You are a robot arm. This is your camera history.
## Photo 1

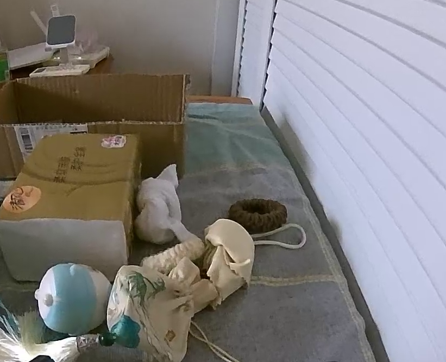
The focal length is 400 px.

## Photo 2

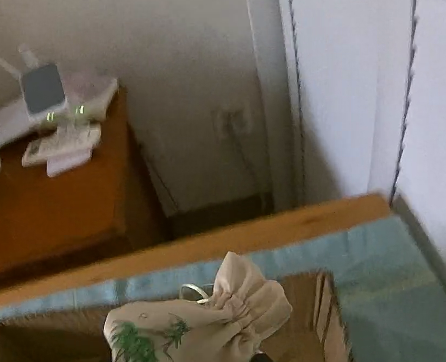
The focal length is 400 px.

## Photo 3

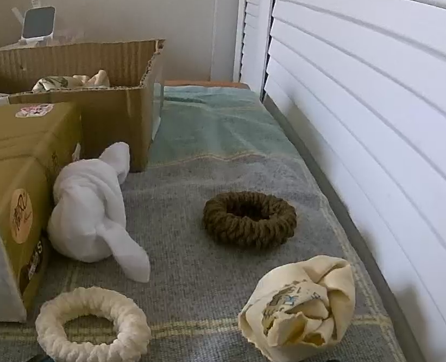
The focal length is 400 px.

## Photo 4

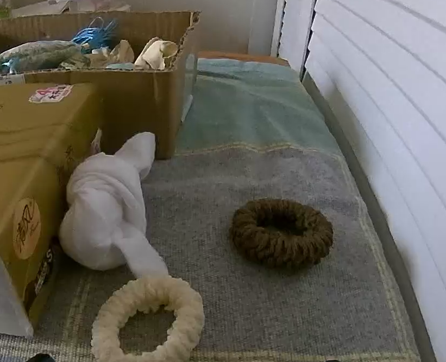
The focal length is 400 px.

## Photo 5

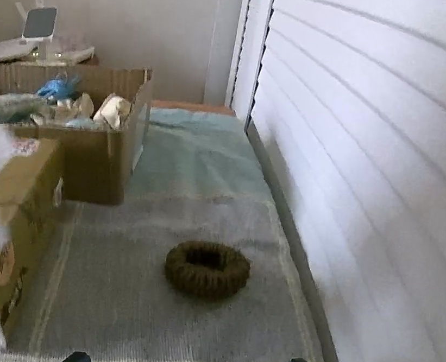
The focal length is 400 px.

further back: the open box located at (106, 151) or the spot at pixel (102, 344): the open box located at (106, 151)
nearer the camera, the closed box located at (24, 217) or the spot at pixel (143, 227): the closed box located at (24, 217)
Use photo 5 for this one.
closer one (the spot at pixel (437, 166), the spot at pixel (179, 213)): the spot at pixel (437, 166)
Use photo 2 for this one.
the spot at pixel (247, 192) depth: 105.0 centimeters
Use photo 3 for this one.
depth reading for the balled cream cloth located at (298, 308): 13.9 centimeters
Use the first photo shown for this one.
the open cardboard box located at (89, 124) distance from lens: 36.4 centimeters
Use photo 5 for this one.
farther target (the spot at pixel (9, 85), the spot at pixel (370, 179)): the spot at pixel (9, 85)
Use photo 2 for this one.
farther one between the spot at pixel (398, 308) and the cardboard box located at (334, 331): the spot at pixel (398, 308)
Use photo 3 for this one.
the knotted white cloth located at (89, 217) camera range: 18.1 centimeters
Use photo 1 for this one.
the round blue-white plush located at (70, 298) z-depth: 22.0 centimeters
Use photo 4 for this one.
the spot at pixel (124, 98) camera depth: 23.0 centimeters
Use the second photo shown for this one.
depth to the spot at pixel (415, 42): 28.8 centimeters
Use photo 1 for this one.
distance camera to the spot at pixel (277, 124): 56.6 centimeters
